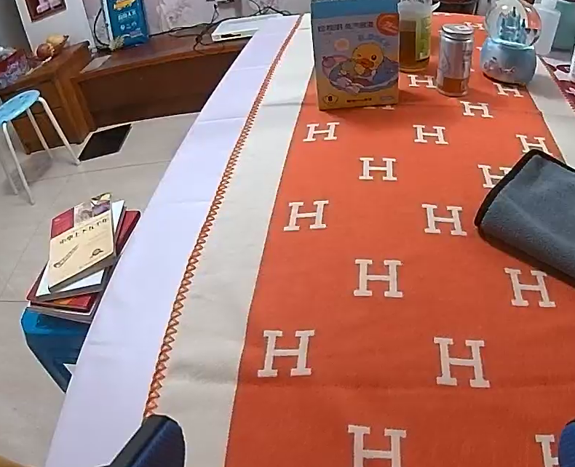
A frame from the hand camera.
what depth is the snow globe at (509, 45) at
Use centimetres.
64.5 cm
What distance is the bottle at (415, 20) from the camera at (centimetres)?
67.1 cm
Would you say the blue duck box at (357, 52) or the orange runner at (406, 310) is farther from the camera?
The blue duck box
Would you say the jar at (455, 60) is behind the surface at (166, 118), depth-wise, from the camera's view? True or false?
False
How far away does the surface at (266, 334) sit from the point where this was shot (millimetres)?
394 mm
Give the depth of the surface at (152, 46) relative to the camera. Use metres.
2.260 m
